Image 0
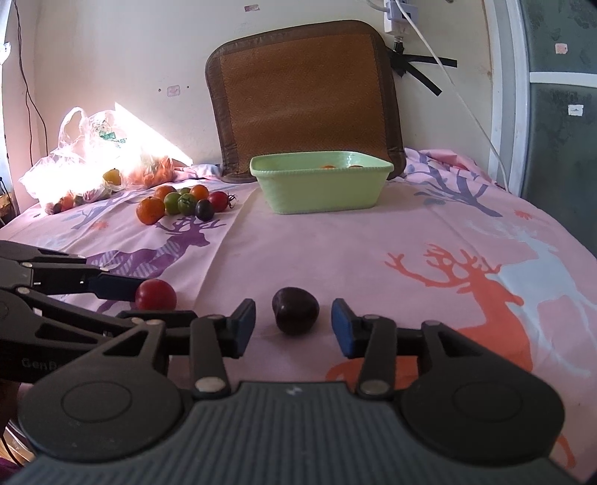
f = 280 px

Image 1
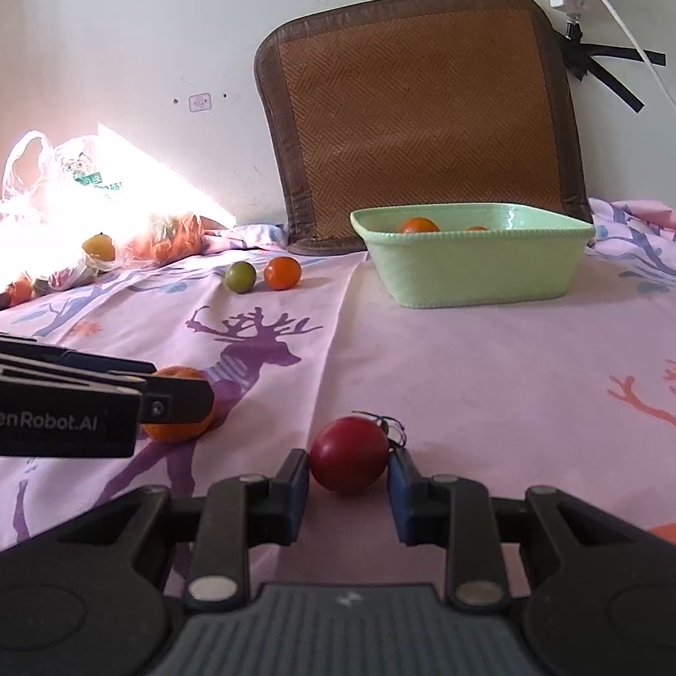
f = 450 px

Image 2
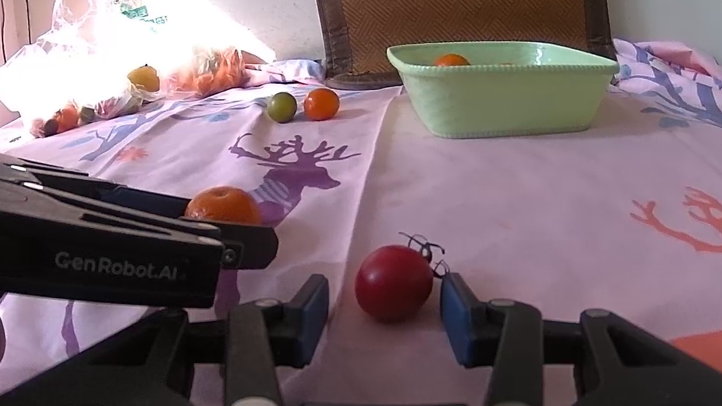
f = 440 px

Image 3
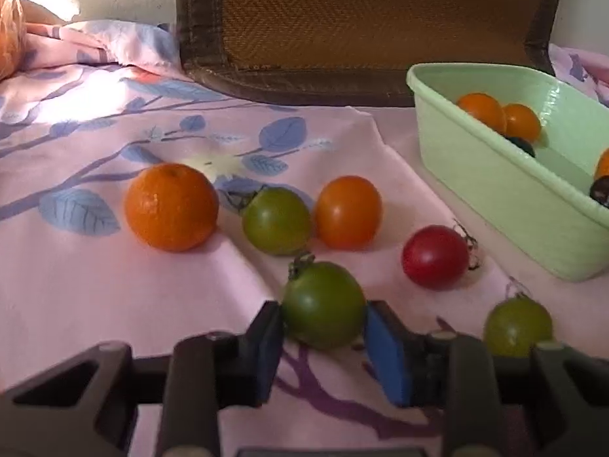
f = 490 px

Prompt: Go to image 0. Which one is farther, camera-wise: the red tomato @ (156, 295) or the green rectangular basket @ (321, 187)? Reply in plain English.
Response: The more distant is the green rectangular basket.

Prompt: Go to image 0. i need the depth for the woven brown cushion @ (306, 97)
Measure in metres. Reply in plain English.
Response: Looks like 0.507 m.

